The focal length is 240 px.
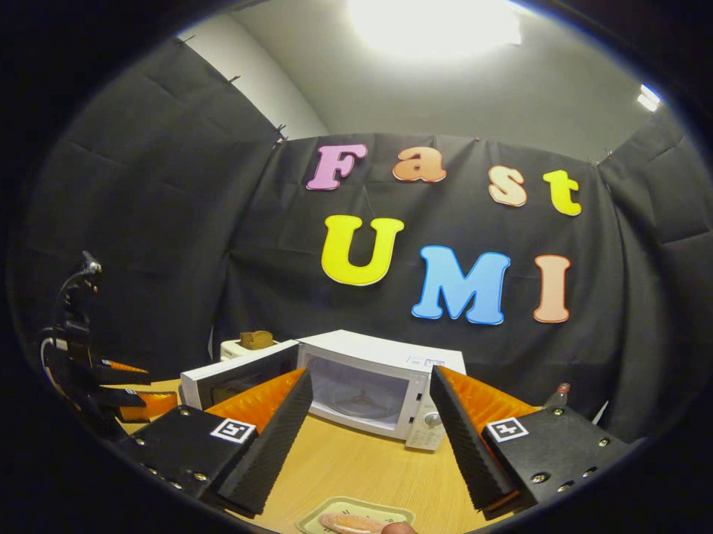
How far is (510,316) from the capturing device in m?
0.71

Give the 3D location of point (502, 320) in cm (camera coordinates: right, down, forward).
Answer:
(52.2, 21.8, 71.4)

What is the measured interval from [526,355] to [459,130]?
8.244ft

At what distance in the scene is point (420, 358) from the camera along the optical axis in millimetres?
509

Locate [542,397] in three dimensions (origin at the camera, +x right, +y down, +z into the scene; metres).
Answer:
(0.693, 0.562, 0.551)

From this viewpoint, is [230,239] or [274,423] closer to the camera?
[274,423]

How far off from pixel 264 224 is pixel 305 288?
1.410ft

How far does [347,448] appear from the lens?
366 millimetres

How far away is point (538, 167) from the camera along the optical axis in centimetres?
79.2

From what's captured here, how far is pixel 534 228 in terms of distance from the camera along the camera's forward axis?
745 millimetres

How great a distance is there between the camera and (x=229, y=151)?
1015 mm

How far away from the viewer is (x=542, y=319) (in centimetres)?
65.2

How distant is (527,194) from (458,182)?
323 mm

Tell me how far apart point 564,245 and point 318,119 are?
2.78m

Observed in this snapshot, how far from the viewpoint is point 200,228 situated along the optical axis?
986mm

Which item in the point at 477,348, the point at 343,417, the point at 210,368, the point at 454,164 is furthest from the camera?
the point at 454,164

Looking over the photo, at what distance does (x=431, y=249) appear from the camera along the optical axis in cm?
86.1

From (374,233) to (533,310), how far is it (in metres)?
0.72

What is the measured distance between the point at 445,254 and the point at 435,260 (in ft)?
0.16

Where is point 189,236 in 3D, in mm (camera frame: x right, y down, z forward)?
(-826, -176, 945)

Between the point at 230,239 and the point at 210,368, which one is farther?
the point at 230,239

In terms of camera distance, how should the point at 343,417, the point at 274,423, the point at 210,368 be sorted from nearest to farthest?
the point at 274,423 → the point at 210,368 → the point at 343,417
